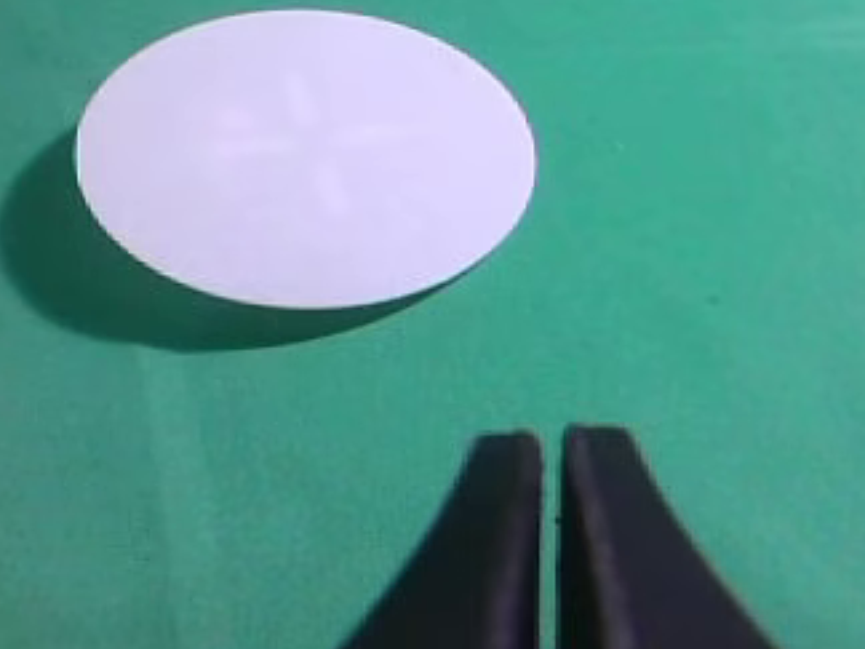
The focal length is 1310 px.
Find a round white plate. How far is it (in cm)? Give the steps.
Pixel: (295, 161)
Endpoints: (78, 160), (535, 160)
Size in the image = 535 - 78 = 457 px
Real size: about 11.5 cm
Distance = focal length * real size / size in the image = 1310 * 11.5 / 457 = 33.0 cm
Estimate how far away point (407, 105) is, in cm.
35.8
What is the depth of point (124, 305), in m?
0.308
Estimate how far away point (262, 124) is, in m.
0.347
